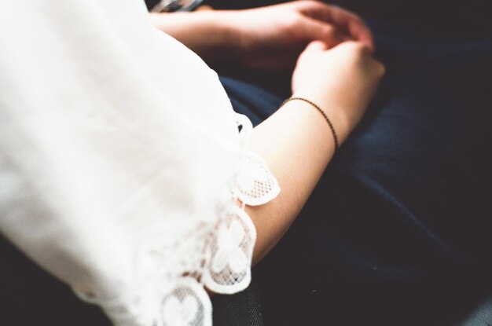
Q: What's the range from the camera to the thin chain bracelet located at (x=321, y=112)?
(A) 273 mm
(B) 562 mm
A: (B) 562 mm
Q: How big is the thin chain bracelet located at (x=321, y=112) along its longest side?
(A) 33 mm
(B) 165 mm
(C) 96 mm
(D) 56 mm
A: (D) 56 mm
